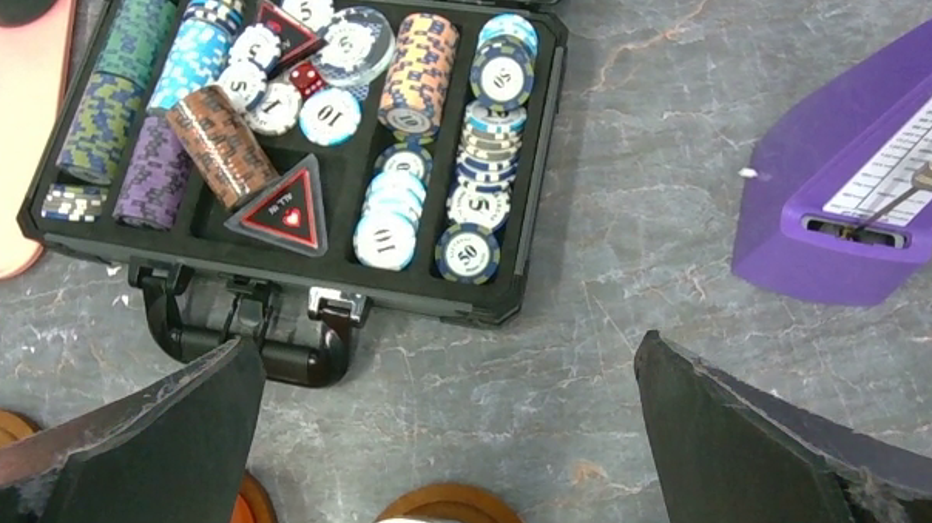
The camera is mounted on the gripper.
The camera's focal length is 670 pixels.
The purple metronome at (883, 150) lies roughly twenty-seven centimetres from the fingertips.
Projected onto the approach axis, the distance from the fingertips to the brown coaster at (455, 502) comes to six centimetres.
